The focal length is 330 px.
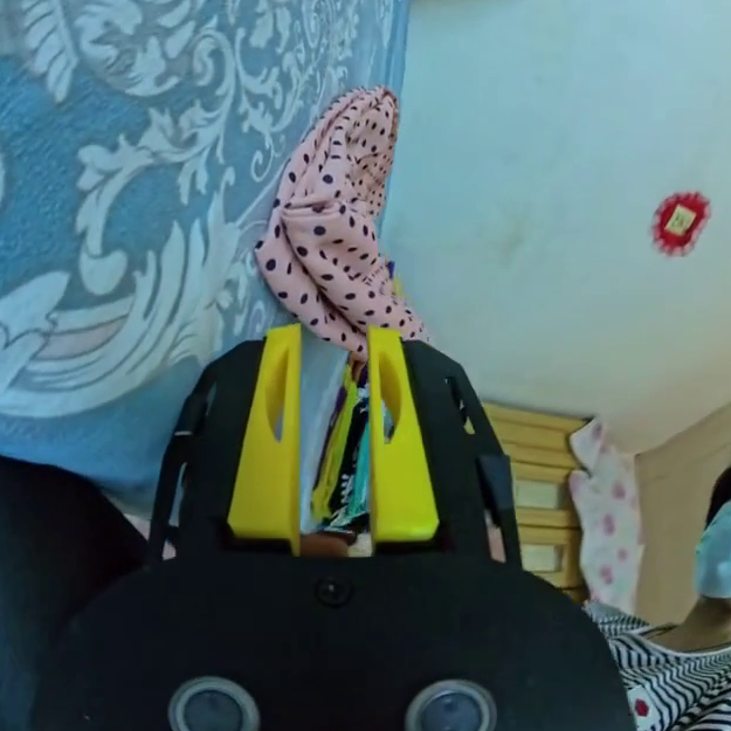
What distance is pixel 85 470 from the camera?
0.285 ft

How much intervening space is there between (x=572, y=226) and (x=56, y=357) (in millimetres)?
1544

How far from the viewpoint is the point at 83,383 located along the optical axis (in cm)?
7.3

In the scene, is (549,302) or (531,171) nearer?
(531,171)

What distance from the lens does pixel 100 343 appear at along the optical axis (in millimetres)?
76

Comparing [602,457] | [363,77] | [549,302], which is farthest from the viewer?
[602,457]

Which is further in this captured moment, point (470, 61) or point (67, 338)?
point (470, 61)

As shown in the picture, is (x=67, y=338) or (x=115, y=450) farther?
(x=115, y=450)

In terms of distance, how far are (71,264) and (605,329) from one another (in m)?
2.08

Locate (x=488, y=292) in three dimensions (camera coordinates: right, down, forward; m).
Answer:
(0.620, -0.354, 1.564)

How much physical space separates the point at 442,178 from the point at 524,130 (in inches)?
14.07

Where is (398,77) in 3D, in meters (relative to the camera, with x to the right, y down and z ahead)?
(0.112, -0.788, 0.692)

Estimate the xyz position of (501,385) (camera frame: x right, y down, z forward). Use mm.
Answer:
(980, 150, 2275)

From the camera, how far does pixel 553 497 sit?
2.05 metres

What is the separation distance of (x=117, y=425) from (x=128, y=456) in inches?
0.76

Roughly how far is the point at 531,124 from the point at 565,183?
271 mm

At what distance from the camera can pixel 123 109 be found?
0.196ft

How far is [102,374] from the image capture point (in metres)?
0.08

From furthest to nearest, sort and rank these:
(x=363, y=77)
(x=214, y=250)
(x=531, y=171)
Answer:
(x=531, y=171)
(x=363, y=77)
(x=214, y=250)

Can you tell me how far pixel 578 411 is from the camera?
2.36m

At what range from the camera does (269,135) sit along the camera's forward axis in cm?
16.8

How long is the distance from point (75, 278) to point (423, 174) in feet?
4.22

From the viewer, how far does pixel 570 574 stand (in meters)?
1.77
